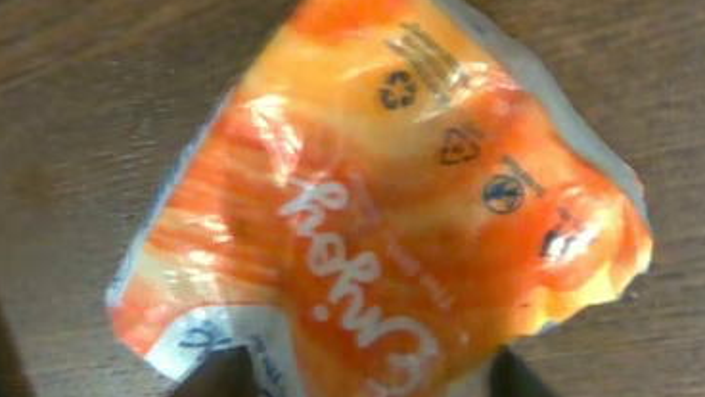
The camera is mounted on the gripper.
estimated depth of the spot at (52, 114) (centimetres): 12
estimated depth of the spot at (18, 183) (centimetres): 13
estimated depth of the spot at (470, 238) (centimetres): 8
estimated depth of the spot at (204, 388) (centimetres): 8
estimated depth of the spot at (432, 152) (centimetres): 8
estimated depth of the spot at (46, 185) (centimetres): 13
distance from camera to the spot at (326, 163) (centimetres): 8
